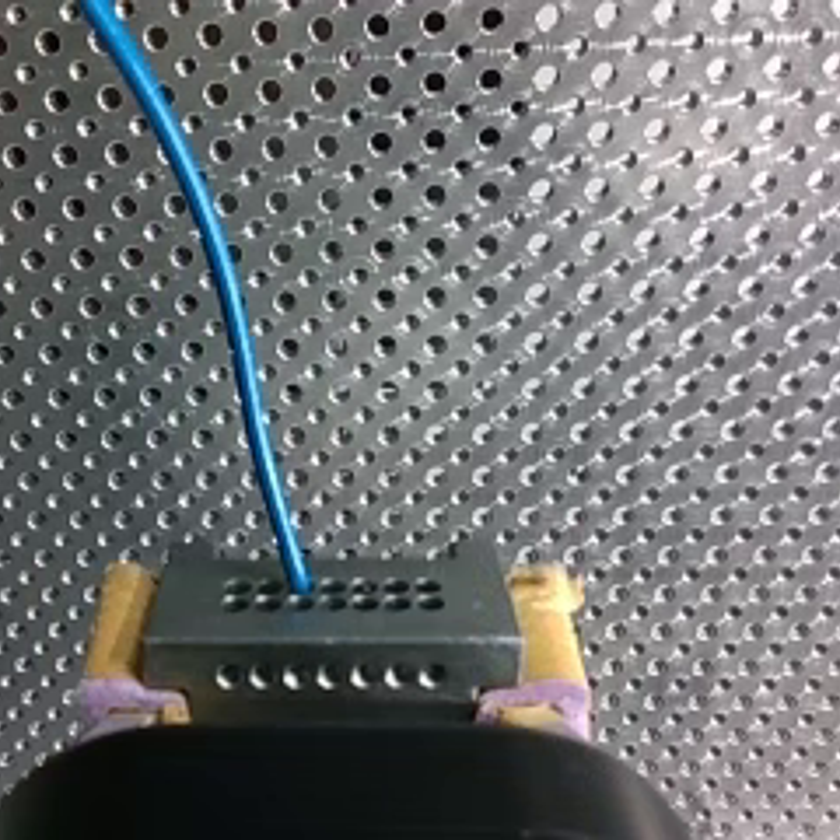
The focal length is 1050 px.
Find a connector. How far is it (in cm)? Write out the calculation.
Pixel: (327, 635)
Opposite edges: (145, 635), (516, 635)
Span in the image = 516 - 145 = 371 px
Physical span ≈ 3.9 cm
Depth = focal length × physical span / span in the image = 1050 × 3.9 / 371 = 11.0 cm
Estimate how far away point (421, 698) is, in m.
0.113
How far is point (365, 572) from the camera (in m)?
0.121
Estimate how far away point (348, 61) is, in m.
0.383
